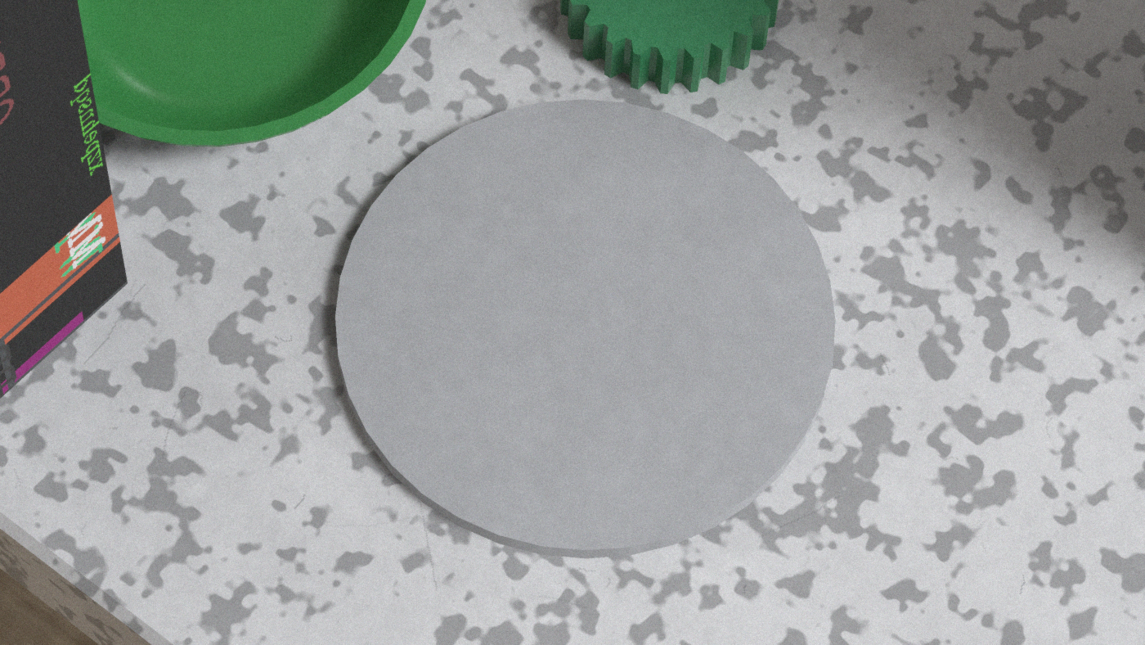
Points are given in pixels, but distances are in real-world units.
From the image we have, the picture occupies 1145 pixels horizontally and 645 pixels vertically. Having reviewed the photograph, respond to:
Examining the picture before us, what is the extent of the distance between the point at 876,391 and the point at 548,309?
63 mm

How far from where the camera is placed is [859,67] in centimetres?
75.3

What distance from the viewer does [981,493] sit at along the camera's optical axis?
714 mm

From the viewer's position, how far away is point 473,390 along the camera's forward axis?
0.716 m

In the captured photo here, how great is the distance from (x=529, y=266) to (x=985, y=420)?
3.55 inches

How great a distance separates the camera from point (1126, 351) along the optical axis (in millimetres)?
727

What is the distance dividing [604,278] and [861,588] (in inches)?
3.02

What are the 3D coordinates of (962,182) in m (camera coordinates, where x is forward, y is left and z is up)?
(0.742, -0.075, 0.027)

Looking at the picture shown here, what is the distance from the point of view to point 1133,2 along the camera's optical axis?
2.496 feet

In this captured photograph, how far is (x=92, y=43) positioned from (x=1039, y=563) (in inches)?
8.13

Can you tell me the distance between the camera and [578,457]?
0.711 meters

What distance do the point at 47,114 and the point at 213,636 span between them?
10.5cm

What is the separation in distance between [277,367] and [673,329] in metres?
0.074

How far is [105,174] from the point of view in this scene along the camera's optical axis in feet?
2.255

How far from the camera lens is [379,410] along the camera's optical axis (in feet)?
2.342

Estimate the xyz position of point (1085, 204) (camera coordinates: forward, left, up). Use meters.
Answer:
(0.741, -0.099, 0.023)

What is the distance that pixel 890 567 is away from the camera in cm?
70.7

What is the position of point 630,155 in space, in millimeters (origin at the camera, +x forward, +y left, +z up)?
(738, -11, 32)
